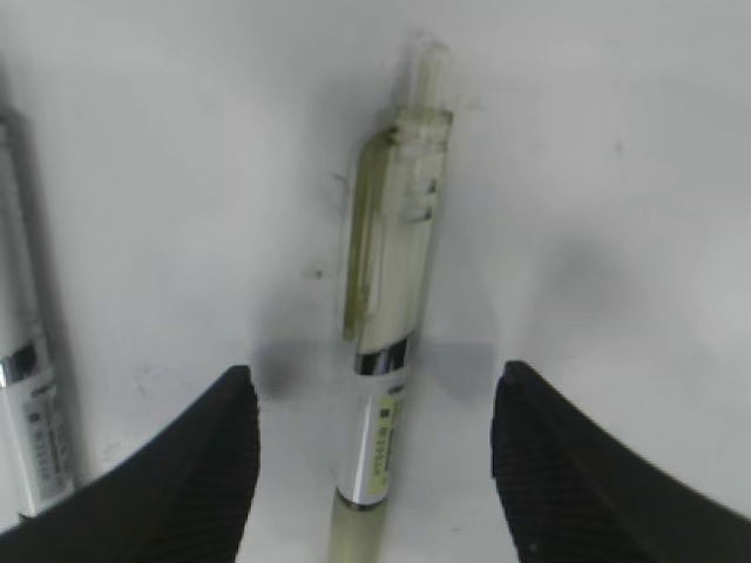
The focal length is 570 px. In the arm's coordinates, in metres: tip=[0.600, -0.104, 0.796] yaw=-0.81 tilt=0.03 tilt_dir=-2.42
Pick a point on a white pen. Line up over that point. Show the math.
White pen: at (32, 428)
Going straight down, the gripper lands at: (372, 380)
Error right in the image ≈ -0.069 m
Error up in the image ≈ -0.007 m
Image right, in the arm's axes = (cos(yaw), sin(yaw)) = (cos(-0.81), sin(-0.81)) = (0.689, -0.724)
Image up, in the arm's axes = (-sin(yaw), cos(yaw)) = (0.724, 0.689)
Move = error right × image right + error up × image up = -0.069 × (0.689, -0.724) + (-0.007) × (0.724, 0.689) = (-0.053, 0.045) m
Target = tip + move = (0.600, -0.104) + (-0.053, 0.045) = (0.547, -0.059) m
Length of the move = √((-0.053)² + 0.045²) = 0.070 m
Lined up before moving (within 0.02 m)? 0.070 ≥ 0.02, so no
